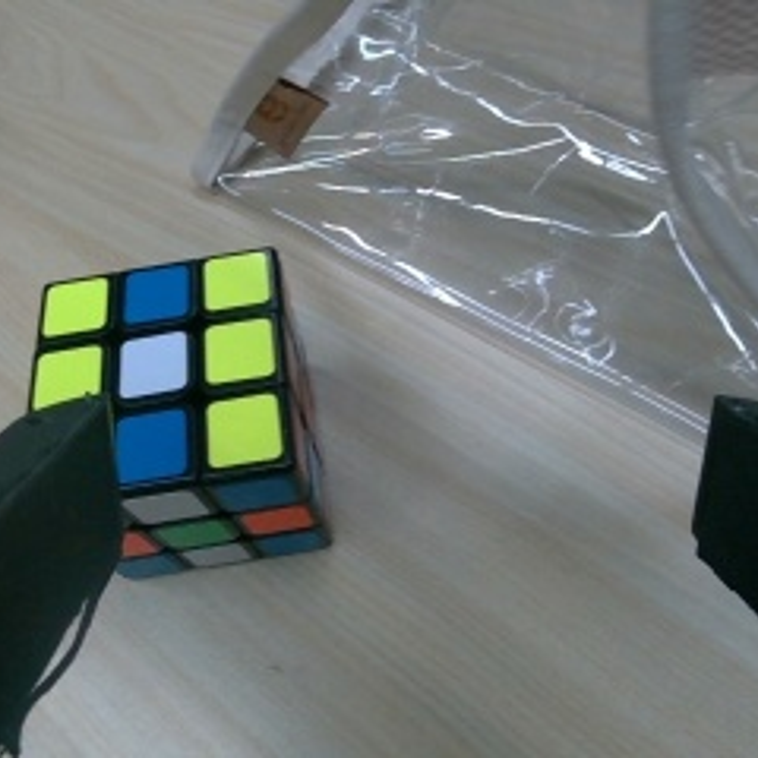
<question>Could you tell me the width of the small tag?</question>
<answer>About 1.6 centimeters.</answer>
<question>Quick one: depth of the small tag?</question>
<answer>About 22.2 centimeters.</answer>
